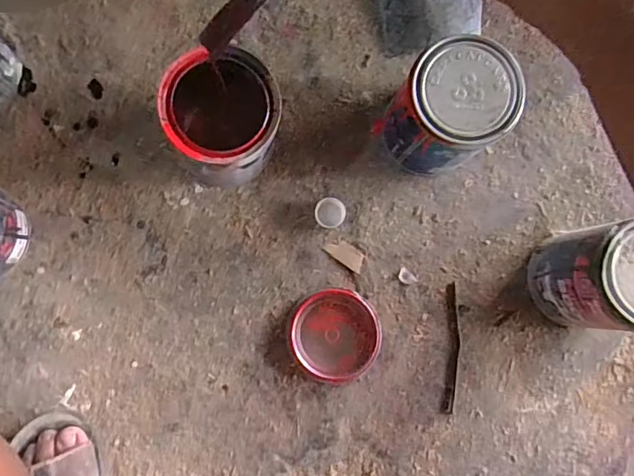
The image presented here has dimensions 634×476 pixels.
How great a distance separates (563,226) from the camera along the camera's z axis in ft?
2.047

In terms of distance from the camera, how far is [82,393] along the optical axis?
542mm

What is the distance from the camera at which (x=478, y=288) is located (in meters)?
0.598

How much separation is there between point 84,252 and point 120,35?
0.831ft

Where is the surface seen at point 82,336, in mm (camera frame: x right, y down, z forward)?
(-254, 107, 548)

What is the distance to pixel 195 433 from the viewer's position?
55.2cm

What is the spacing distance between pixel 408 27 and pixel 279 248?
0.304 metres

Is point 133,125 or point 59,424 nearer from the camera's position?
point 59,424

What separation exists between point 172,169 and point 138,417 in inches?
10.80

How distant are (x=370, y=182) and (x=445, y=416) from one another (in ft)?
0.911

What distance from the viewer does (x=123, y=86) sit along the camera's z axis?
578 mm

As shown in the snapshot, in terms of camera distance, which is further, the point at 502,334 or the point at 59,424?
the point at 502,334

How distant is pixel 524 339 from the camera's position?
0.598 meters

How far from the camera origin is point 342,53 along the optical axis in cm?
61.0

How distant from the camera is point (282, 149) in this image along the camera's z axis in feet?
1.946

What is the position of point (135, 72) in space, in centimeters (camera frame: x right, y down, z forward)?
(-20.9, -19.0, 58.4)

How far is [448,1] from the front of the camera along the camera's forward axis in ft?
1.964

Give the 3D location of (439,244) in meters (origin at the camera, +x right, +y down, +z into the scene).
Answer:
(0.143, 0.007, 0.602)

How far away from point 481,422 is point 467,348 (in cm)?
8.3

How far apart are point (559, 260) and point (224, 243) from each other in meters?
0.362
